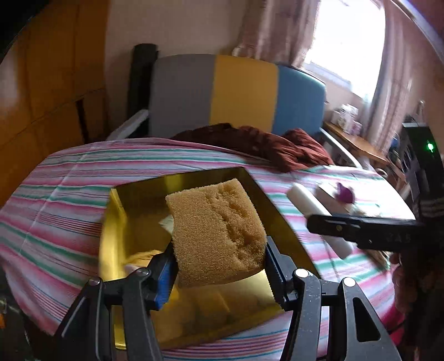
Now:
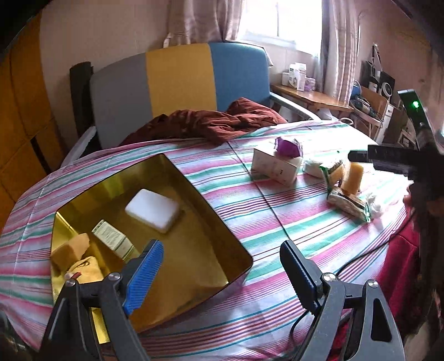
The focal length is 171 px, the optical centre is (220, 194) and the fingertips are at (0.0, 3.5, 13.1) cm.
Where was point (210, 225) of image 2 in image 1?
[278, 246]
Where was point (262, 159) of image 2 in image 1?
[321, 197]
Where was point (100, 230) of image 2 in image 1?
[171, 226]
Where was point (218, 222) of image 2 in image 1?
[295, 245]
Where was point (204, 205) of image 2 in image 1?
[283, 226]
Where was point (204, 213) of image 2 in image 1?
[279, 234]
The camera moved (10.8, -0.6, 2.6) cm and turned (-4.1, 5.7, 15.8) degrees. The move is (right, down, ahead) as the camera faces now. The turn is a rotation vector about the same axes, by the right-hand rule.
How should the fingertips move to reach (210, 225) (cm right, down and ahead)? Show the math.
In image 1: (278, 246)
Lens distortion: too large to triangulate
Depth by eye ≈ 25.9 cm
Right of the camera ≈ -1.6 cm
Down from the camera ≈ 4.9 cm
Offset = (right, down, depth) - fingertips = (-1.6, 4.9, 25.9) - (0.0, 3.5, 13.1) = (-1.6, 1.4, 12.8) cm
Between the fingers? no
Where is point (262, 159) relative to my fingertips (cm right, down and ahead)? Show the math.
In image 1: (321, 197)
Lens distortion: too large to triangulate
Depth by eye ≈ 33.7 cm
Right of the camera ≈ 8.5 cm
Down from the camera ≈ -7.2 cm
Offset = (right, down, depth) - fingertips = (8.5, -7.2, 33.7) - (0.0, 3.5, 13.1) = (8.5, -10.7, 20.6) cm
Between the fingers? no
